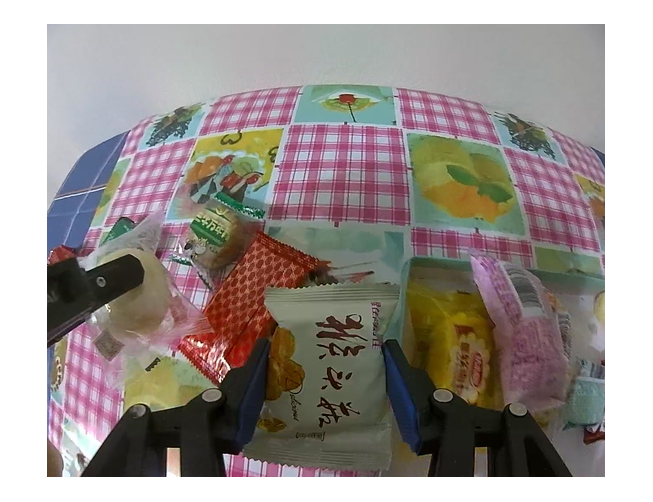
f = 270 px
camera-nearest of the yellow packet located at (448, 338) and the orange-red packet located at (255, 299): yellow packet
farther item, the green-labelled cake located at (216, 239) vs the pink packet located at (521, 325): green-labelled cake
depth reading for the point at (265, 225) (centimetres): 22.9
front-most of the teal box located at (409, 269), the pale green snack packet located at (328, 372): pale green snack packet
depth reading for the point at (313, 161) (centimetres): 25.2
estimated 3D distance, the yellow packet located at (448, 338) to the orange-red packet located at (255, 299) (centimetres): 13.4
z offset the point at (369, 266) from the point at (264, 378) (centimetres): 10.3
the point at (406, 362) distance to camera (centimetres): 9.5
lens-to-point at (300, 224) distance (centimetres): 22.5
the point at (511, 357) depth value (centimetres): 10.3
